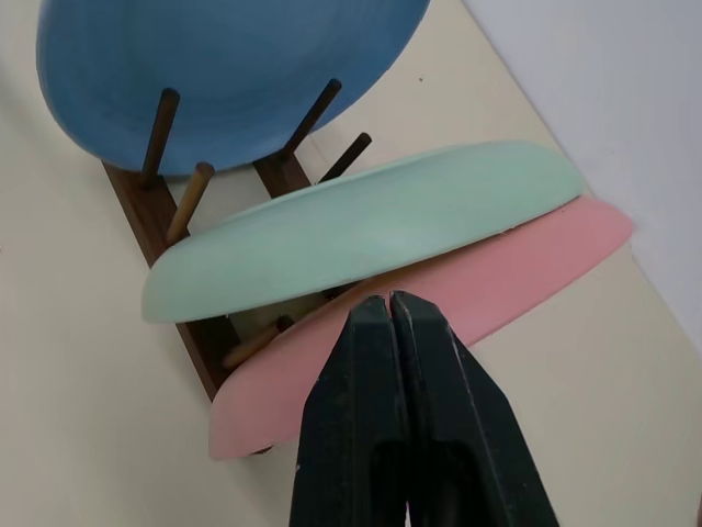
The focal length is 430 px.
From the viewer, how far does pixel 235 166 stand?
11.11 inches

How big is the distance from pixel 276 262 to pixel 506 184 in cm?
6.8

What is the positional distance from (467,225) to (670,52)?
0.47 m

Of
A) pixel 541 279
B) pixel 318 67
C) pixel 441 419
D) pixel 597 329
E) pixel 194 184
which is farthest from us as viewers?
pixel 597 329

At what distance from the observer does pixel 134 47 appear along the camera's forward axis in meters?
0.18

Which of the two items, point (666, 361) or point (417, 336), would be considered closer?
point (417, 336)

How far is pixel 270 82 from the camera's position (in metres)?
0.25

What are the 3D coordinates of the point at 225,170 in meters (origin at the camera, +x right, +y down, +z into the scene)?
(-0.080, -0.062, 0.287)

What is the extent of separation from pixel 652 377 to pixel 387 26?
17.38 inches

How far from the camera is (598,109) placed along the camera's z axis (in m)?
0.49

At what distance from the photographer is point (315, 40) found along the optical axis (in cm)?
23.8

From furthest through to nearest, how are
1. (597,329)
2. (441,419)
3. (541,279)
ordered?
(597,329), (541,279), (441,419)

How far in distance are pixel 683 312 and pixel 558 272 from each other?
53.8cm

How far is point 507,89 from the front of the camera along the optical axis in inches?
20.40

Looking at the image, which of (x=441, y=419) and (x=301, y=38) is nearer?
(x=441, y=419)

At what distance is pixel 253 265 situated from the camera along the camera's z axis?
124mm

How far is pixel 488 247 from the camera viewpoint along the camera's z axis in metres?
0.12

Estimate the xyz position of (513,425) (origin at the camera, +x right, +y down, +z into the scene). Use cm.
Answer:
(2.5, 2.4, 6.3)

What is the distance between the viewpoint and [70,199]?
0.24m

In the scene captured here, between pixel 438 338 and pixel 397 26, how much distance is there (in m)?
0.23

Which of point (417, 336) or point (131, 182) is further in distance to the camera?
point (131, 182)

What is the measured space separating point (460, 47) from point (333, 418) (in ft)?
1.75

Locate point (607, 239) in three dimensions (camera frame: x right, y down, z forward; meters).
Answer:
(0.078, -0.007, 0.129)
